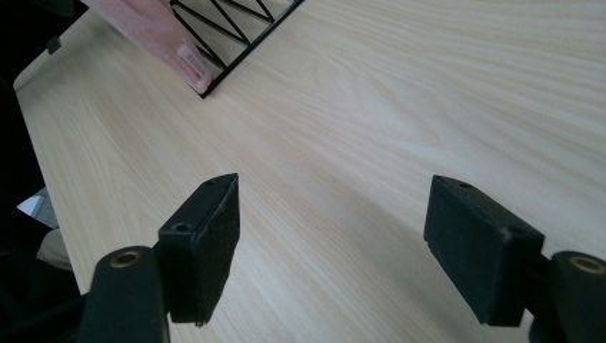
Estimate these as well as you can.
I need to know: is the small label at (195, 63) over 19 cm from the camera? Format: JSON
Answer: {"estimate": true}
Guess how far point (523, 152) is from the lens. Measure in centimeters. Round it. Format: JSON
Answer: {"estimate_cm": 16}
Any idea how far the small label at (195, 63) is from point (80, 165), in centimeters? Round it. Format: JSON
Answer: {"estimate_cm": 17}
